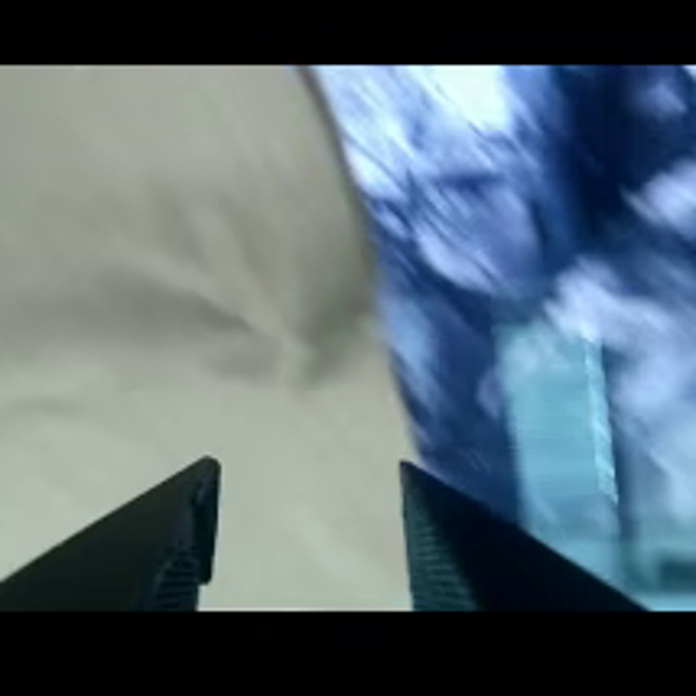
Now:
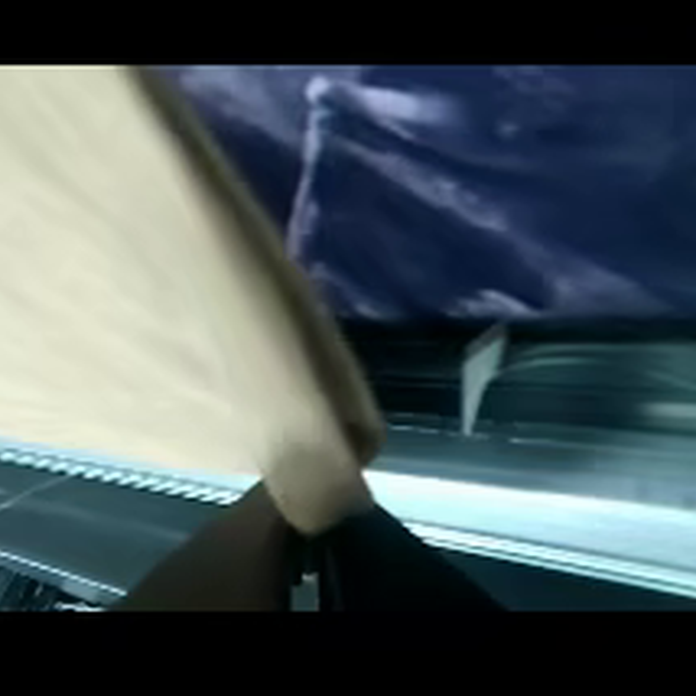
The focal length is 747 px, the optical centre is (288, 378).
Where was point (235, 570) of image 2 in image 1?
on the gripper
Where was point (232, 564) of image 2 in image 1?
on the gripper
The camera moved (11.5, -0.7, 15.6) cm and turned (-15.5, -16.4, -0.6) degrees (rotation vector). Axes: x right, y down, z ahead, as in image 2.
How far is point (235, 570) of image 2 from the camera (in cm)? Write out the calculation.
Match in image 1: it moves with the camera, so can't triangulate
Depth ≈ 10.7 cm
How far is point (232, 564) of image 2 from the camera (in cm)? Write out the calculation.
Match in image 1: it moves with the camera, so can't triangulate
Depth ≈ 10.9 cm
